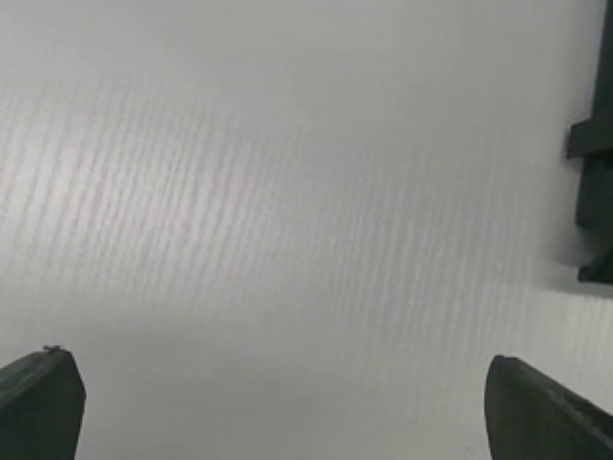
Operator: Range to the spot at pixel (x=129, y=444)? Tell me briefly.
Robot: Maybe 27.2 centimetres.
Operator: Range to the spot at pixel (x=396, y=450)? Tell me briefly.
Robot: Maybe 29.3 centimetres.
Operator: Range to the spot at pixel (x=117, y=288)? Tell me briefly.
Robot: Maybe 27.5 centimetres.
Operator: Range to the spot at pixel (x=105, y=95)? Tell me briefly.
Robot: Maybe 27.9 centimetres.
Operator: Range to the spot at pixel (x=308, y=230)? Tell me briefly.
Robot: Maybe 29.1 centimetres.
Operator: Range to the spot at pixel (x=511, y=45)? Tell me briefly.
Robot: Maybe 31.4 centimetres.
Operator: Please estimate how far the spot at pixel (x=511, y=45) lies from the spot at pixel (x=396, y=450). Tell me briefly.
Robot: approx 16.4 centimetres
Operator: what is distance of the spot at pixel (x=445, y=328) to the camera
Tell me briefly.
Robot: Around 30.0 centimetres.
